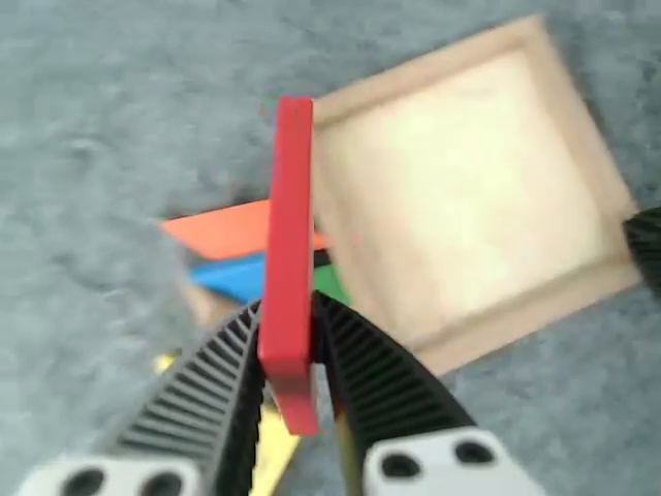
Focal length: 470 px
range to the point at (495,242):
0.204 metres
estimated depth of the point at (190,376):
0.092 metres
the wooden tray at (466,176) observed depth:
0.204 metres
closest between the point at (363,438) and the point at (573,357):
the point at (363,438)
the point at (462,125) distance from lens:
0.205 metres
